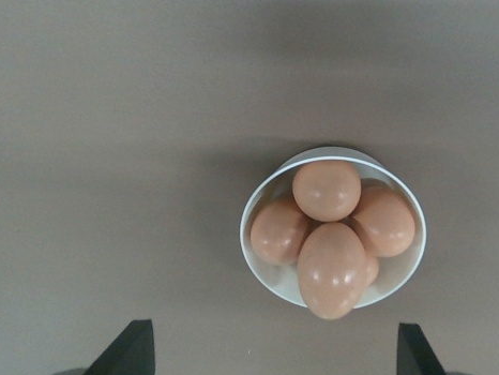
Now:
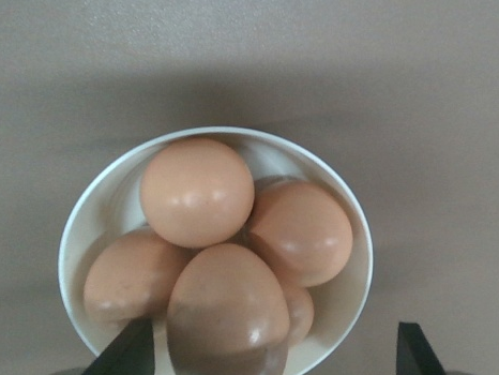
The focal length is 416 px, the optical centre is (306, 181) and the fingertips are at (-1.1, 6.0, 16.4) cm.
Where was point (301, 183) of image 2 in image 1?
[389, 192]
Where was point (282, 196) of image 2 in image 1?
[376, 200]
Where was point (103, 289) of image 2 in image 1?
[264, 233]
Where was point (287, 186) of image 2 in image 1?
[380, 192]
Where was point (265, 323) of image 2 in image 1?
[354, 273]
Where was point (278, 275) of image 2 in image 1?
[365, 246]
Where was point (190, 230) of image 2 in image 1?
[320, 212]
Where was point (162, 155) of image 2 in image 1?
[311, 166]
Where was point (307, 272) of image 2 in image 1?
[381, 249]
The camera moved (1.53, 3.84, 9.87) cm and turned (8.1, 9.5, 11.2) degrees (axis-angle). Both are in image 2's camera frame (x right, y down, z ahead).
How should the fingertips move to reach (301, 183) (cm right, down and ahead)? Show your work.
Match in image 1: (389, 192)
Lens distortion: small
With the camera's turn undone = (389, 192) rotated by (-8.1, -9.5, -11.2) degrees = (326, 241)
Shift in y = 241 - 183 = 58 px
Pixels from centre = 241 - 181 = 60 px
Depth = (focal length × move down - pixels from centre × move ahead) / shift = (416 × 3.84 - 60 × 9.87) / 58 = (1597.44 - 592.2) / 58 = 1005.24 / 58 = 17.3 cm
Right of the camera = (x - centre x) × depth / focal length = (301 - 306) × 17.3 / 416 = -0.2 cm
Down from the camera = (y - centre y) × depth / focal length = (183 - 181) × 17.3 / 416 = 0.1 cm
From the fingertips = (right, down, depth) - fingertips = (-0.2, 0.1, 17.3) - (-1.1, 6.0, 16.4) = (0.9, -5.9, 0.9) cm
Is that point where the fingertips would close? no
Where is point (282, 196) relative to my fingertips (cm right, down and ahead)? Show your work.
Match in image 1: (376, 200)
Lens distortion: small
With the camera's turn undone = (376, 200) rotated by (-8.1, -9.5, -11.2) degrees = (315, 251)
Shift in y = 251 - 196 = 55 px
Pixels from centre = 251 - 181 = 70 px
Depth = (focal length × move down - pixels from centre × move ahead) / shift = (416 × 3.84 - 70 × 9.87) / 55 = (1597.44 - 690.9) / 55 = 906.54 / 55 = 16.5 cm
Right of the camera = (x - centre x) × depth / focal length = (282 - 306) × 16.5 / 416 = -1.0 cm
Down from the camera = (y - centre y) × depth / focal length = (196 - 181) × 16.5 / 416 = 0.6 cm
From the fingertips = (right, down, depth) - fingertips = (-1.0, 0.6, 16.5) - (-1.1, 6.0, 16.4) = (0.1, -5.4, 0.1) cm
Is that point where the fingertips would close? no
